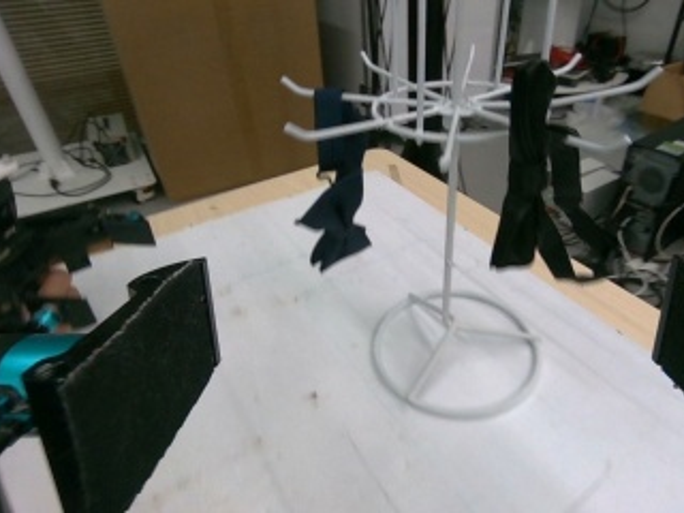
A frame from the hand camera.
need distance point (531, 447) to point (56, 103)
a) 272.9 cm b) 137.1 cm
a) 272.9 cm
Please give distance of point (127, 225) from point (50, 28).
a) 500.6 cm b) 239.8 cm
b) 239.8 cm
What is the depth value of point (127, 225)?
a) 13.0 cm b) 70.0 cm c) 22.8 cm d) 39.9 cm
d) 39.9 cm
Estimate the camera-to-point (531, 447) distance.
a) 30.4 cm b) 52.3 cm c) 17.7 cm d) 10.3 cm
a) 30.4 cm
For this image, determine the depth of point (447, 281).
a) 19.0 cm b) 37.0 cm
b) 37.0 cm
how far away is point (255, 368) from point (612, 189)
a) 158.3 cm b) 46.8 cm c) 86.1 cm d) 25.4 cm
a) 158.3 cm
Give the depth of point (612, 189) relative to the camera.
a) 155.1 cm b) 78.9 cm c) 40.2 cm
a) 155.1 cm
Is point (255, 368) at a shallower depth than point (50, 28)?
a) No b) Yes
b) Yes
